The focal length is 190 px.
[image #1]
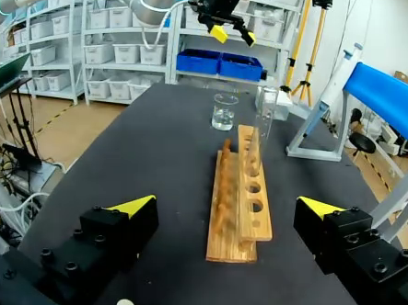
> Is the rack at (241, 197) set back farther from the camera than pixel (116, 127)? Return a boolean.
False
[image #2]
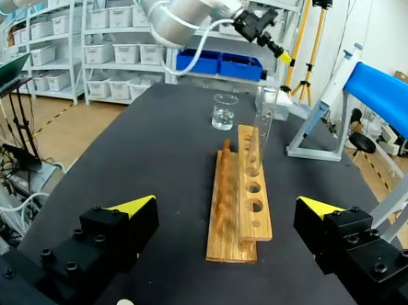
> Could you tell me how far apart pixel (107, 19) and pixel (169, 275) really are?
Close to 2.37 m.
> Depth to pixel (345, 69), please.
The depth is 0.27 m.
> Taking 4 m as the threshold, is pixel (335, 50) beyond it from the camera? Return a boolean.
False
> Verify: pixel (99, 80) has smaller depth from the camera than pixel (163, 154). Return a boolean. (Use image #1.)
False
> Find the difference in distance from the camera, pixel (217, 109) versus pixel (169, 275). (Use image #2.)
Pixel (217, 109) is 0.28 m farther back.
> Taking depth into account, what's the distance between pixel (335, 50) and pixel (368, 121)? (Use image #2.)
roughly 1.10 m
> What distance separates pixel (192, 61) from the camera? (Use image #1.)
The depth is 1.74 m.
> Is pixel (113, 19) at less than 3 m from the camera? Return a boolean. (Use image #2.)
True
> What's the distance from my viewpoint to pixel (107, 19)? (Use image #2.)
It's about 1.60 m away.
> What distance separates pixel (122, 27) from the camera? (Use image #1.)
It's 1.59 m away.
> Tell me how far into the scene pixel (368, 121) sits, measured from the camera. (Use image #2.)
Close to 1.94 m.
